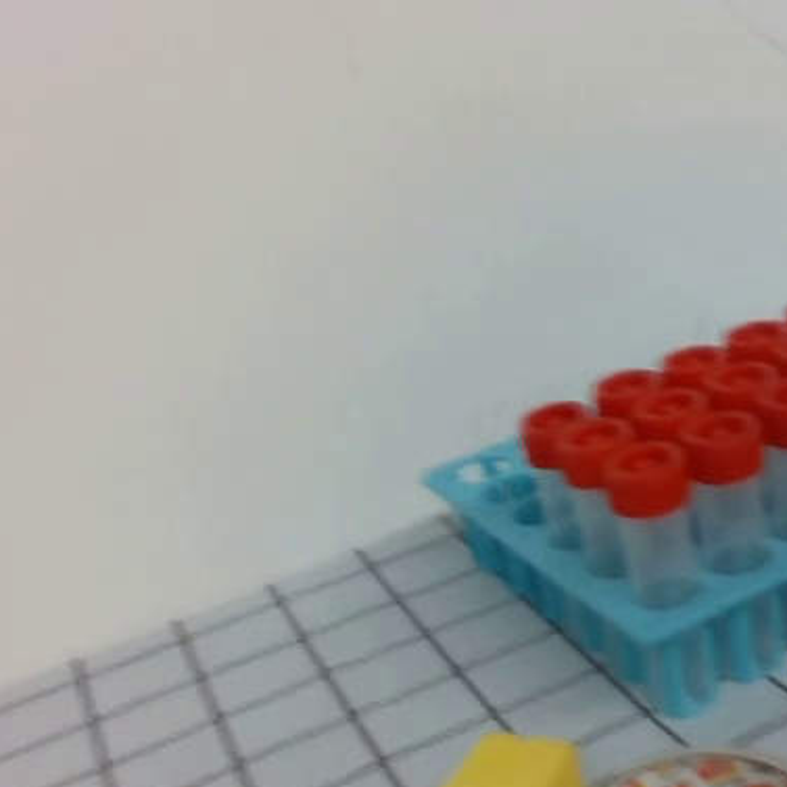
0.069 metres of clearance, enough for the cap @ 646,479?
yes
